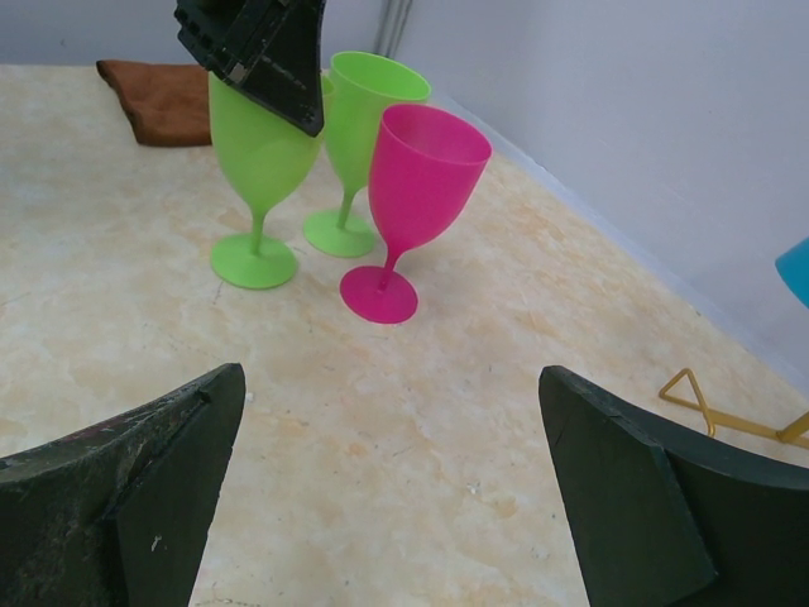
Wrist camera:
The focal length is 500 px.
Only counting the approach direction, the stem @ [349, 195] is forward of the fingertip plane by 11.9in.
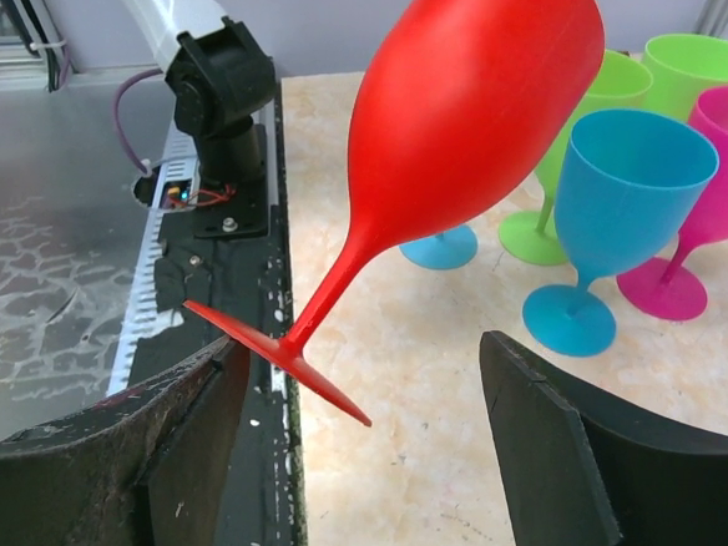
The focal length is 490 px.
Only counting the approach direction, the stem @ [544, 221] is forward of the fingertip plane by 9.7in.
